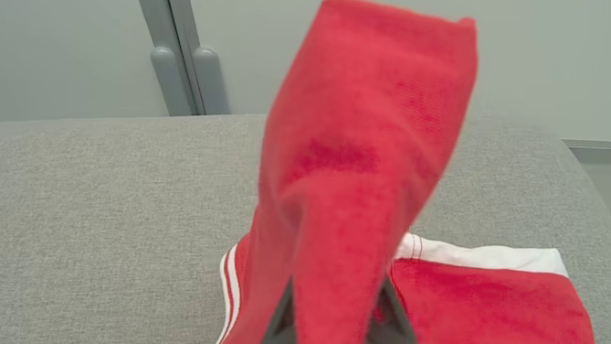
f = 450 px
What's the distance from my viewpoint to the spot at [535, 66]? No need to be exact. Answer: 30 inches from the camera.
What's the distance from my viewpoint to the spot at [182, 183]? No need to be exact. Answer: 15 inches from the camera.
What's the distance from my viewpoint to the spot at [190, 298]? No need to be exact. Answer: 12 inches from the camera.
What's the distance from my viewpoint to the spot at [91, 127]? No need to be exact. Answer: 18 inches from the camera.
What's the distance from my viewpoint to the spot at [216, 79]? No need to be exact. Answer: 31 inches from the camera.
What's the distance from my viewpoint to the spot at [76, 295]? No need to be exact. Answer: 12 inches from the camera.
